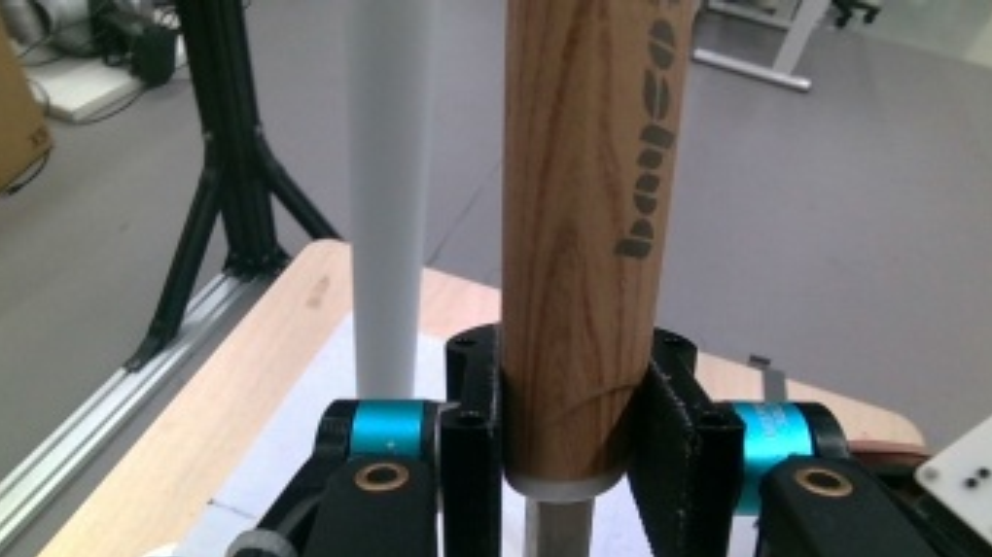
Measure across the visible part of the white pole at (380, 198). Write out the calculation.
Physical span ≈ 1.9 cm
Endpoints: (351, 198), (424, 200)
Span in the image = sqrt((424 - 351)^2 + (200 - 198)^2) = 73 px
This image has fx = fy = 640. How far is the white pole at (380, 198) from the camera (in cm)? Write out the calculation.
Distance from the camera = focal length * physical span / span in the image = 640 * 1.9 / 73 = 16.7 cm
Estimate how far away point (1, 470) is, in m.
1.114
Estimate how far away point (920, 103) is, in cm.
276.7
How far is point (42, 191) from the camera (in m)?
1.639
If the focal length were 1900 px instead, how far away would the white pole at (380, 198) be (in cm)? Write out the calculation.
Distance from the camera = focal length * physical span / span in the image = 1900 * 1.9 / 73 = 49.5 cm
